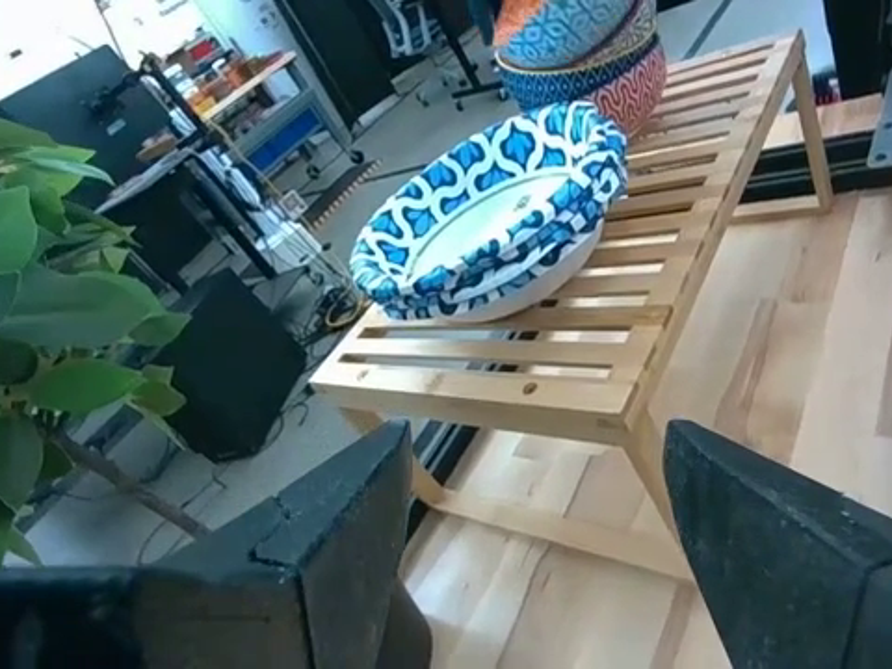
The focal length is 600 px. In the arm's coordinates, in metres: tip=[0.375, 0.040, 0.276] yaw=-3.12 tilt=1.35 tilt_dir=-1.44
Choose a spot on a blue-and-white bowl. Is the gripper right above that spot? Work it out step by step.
Blue-and-white bowl: pixel (439, 268)
Going straight down, the gripper lands: below the picture
Offset right in the picture ≈ -0.059 m
Offset up in the picture ≈ 0.199 m
Picture right, in the arm's axes = (cos(yaw), sin(yaw)) = (cos(-3.12), sin(-3.12)) = (-1.000, -0.022)
Picture up, in the arm's axes = (-sin(yaw), cos(yaw)) = (0.022, -1.000)
Move = offset right × picture right + offset up × picture up = -0.059 × (-1.000, -0.022) + 0.199 × (0.022, -1.000) = (0.063, -0.198) m
Target = tip + move = (0.375, 0.040) + (0.063, -0.198) = (0.438, -0.158) m
Length of the move = √(0.063² + (-0.198)²) = 0.208 m
Lined up (within 0.02 m)? 0.208 ≥ 0.02, so no
